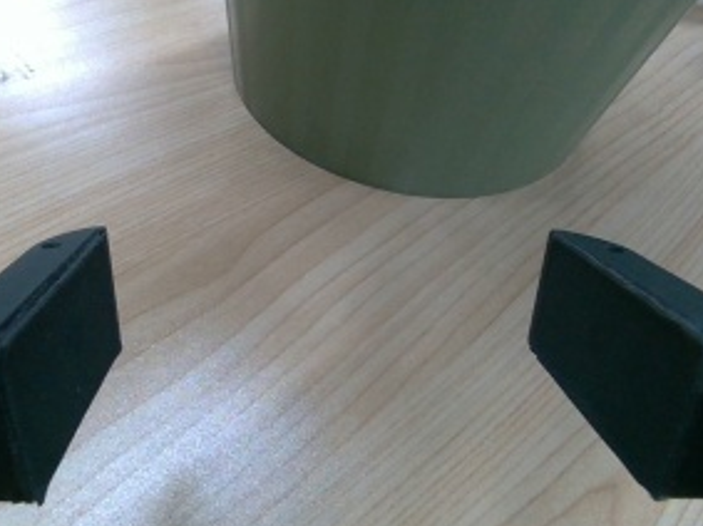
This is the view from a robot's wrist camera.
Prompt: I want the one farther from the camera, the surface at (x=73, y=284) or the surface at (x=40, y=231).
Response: The surface at (x=40, y=231)

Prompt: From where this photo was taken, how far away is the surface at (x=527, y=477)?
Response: 6.0 in

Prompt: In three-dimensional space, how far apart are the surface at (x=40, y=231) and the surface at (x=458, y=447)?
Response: 5.9 in

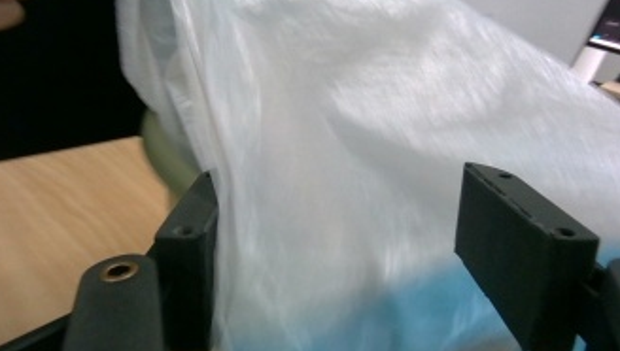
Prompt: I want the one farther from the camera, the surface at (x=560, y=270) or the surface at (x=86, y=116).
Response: The surface at (x=86, y=116)

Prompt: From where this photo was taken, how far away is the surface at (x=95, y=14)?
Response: 41.9 in

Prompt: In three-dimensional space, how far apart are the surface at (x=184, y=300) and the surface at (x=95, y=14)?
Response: 47.6 in

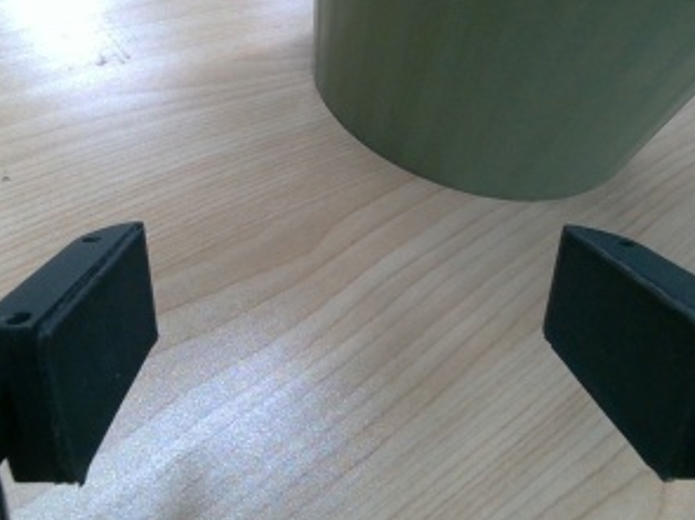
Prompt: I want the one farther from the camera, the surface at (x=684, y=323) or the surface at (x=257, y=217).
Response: The surface at (x=257, y=217)

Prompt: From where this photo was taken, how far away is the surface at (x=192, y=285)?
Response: 6.6 in

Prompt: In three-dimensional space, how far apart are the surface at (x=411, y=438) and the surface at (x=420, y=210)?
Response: 3.6 in

